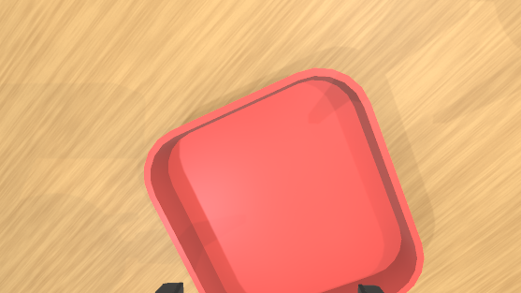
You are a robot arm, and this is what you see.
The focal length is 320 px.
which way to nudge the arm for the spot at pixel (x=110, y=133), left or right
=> left
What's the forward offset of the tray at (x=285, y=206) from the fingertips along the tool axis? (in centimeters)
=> 11.4 cm
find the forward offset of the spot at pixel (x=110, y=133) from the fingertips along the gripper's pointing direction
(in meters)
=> 0.123 m
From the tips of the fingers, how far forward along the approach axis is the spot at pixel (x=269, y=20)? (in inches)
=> 4.7 in
